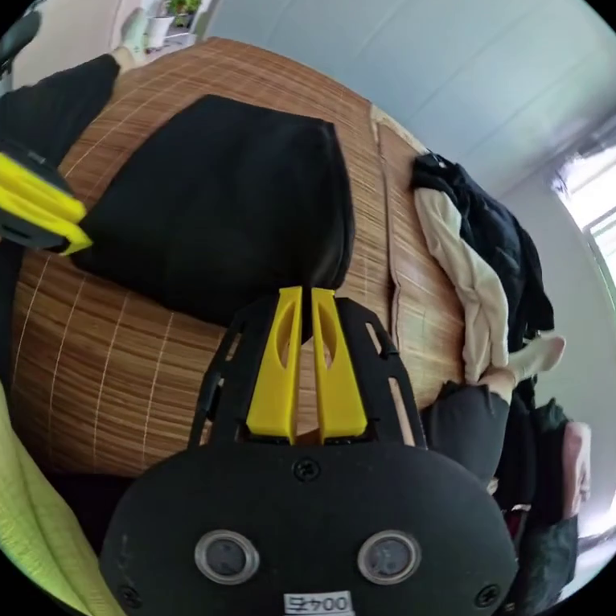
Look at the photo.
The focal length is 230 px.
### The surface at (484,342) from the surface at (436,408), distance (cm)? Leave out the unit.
24.1

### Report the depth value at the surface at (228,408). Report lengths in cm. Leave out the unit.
6.5

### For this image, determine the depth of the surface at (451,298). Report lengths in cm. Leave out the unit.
48.3

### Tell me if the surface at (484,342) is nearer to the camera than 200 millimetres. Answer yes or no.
no

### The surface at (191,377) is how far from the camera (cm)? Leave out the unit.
21.2

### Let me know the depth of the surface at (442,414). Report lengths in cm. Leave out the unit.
29.2

